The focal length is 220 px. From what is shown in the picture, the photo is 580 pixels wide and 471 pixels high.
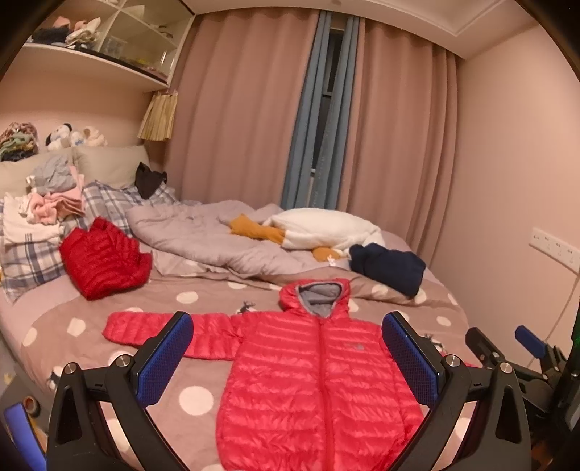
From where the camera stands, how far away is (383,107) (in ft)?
4.168

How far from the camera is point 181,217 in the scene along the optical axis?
111.5 centimetres

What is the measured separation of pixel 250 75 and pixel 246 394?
1839 mm

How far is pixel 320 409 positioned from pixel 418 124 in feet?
5.848

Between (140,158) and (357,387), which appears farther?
(140,158)

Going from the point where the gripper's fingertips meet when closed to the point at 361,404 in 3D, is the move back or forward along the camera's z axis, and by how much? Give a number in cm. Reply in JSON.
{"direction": "forward", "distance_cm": 21.3}

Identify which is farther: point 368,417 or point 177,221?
point 177,221

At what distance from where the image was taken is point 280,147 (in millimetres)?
1462

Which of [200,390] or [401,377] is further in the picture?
[401,377]

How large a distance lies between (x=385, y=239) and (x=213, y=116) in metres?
1.513

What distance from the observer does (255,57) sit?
1230mm

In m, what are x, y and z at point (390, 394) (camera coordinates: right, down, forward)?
(0.213, 0.312, 0.364)

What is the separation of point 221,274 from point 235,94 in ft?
4.511

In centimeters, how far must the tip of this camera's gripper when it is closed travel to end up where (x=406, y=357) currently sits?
7.3

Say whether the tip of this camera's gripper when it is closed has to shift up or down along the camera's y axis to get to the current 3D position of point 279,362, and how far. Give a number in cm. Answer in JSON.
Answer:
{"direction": "down", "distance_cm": 20.5}

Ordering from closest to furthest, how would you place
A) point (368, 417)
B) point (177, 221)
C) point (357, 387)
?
point (368, 417) < point (357, 387) < point (177, 221)

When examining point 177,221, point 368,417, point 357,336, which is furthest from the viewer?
point 177,221

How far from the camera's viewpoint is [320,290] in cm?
70.7

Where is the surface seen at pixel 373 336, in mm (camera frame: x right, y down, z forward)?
(230, 245, 552)

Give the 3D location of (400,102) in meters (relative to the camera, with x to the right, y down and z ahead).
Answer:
(0.808, -1.064, 1.234)

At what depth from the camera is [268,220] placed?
3.363ft

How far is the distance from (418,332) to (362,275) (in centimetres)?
30.5

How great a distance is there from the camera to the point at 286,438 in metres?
0.261

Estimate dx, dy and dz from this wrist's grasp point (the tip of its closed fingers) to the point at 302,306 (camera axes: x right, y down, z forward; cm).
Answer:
(3.7, 13.9, 51.2)

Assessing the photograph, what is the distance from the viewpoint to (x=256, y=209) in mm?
1613

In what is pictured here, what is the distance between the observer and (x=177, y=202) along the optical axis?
131.5cm

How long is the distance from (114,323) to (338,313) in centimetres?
63.4
